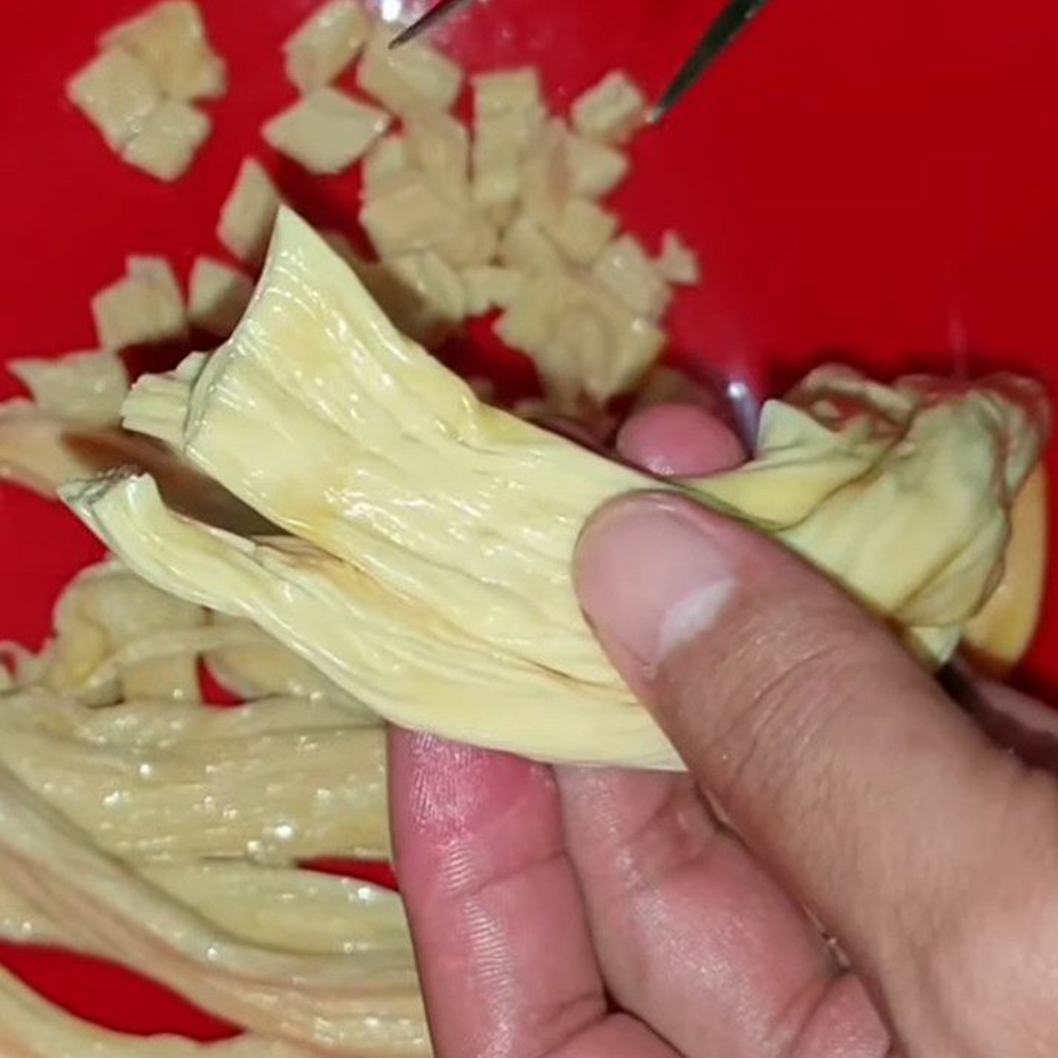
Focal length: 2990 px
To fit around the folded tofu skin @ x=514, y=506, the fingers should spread 1.5 inches.
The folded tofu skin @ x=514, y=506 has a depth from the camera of 13.9 inches.
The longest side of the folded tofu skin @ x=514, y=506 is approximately 4.5 inches.
